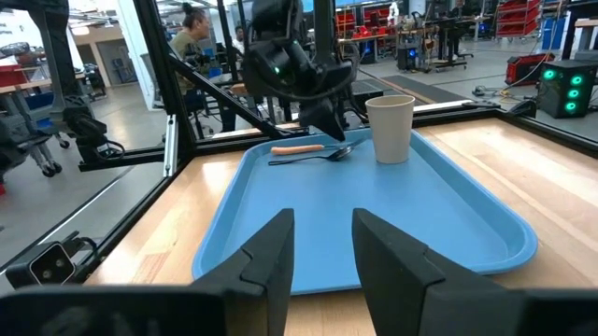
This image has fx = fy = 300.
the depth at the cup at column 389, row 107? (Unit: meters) 0.477m.
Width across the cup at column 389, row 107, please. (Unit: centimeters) 6.3cm.
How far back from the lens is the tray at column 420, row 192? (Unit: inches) 16.6in.
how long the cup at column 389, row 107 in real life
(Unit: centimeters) 11.5cm.
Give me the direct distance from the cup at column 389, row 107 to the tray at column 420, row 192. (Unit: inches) 5.6in.
